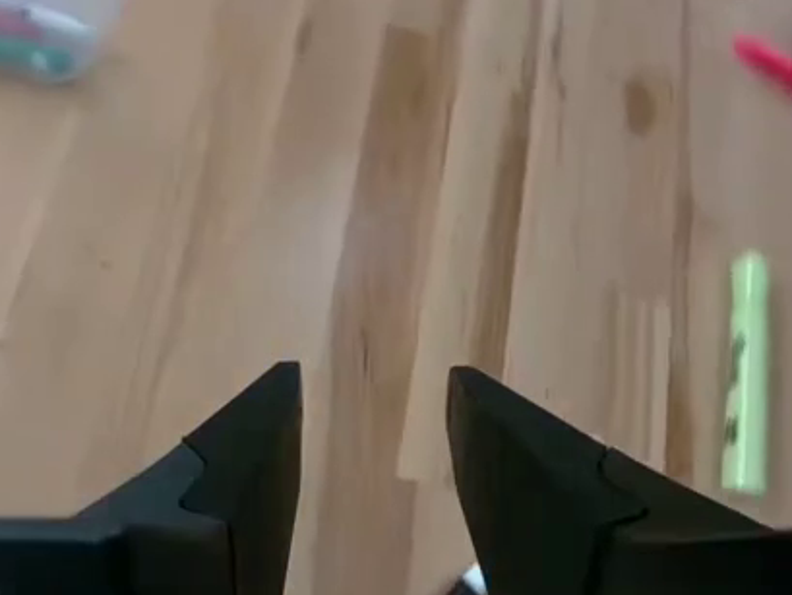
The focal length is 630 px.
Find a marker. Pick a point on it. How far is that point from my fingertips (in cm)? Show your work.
Where the fingertips would meet: at (387, 399), depth ≈ 11.0 cm
Marker: at (744, 458), depth ≈ 29.7 cm
Forward = object depth − fingertip depth = 29.7 − 11.0 = 18.7 cm
Right of the fingertips ≈ 18.8 cm
Down from the fingertips ≈ 6.2 cm
Straight-line distance = √(forward² + right² + down²) = √(18.7² + 18.8² + 6.2²) = 27.2 cm
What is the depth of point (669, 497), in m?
0.063
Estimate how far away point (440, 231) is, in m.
0.314
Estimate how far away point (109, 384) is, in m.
0.267
